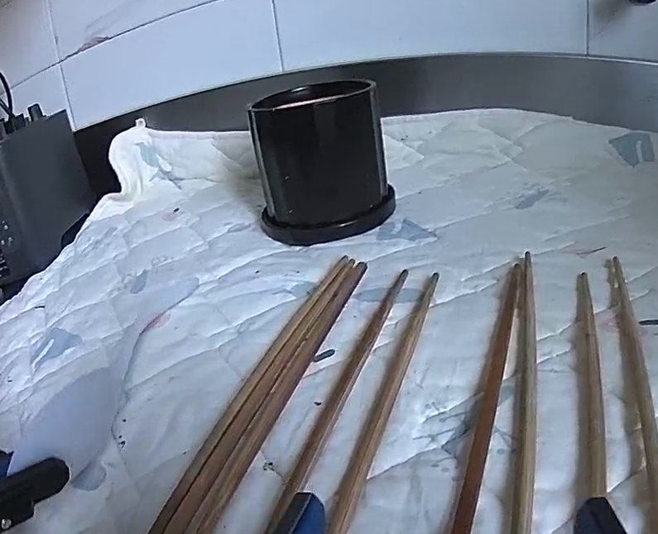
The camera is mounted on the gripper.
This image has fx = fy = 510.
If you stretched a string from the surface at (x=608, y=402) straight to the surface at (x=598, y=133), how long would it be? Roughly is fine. approx. 36 cm
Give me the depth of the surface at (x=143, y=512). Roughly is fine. approx. 20 cm
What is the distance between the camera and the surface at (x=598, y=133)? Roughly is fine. approx. 45 cm
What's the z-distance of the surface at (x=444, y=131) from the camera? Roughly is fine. approx. 52 cm
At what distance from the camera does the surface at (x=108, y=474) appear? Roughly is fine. approx. 23 cm
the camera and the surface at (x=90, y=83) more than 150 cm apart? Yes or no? no
